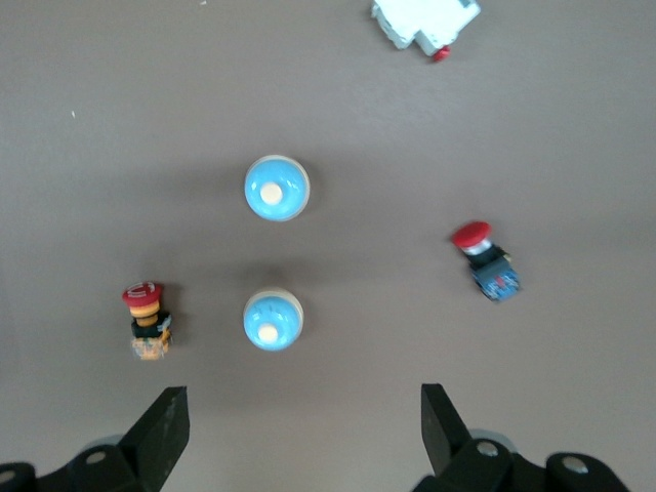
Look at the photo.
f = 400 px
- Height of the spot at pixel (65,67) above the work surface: 0.0 cm.
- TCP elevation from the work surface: 26.0 cm.
